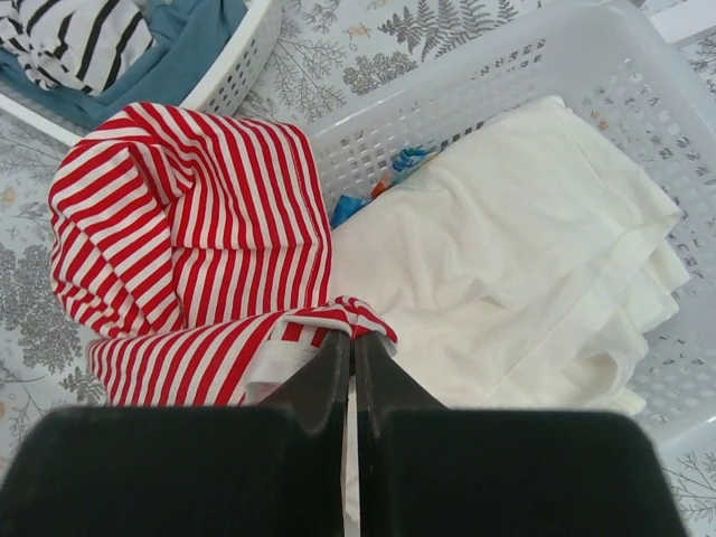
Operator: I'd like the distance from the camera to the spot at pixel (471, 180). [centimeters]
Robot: About 32.2 centimeters
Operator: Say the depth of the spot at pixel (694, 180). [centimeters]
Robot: About 27.8 centimeters
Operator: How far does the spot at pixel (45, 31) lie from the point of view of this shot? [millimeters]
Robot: About 312 millimeters
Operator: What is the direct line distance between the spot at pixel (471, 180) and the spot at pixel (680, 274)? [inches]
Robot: About 6.3 inches
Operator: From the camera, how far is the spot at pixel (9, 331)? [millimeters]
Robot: About 385 millimeters
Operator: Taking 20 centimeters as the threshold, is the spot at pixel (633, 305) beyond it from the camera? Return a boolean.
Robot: True
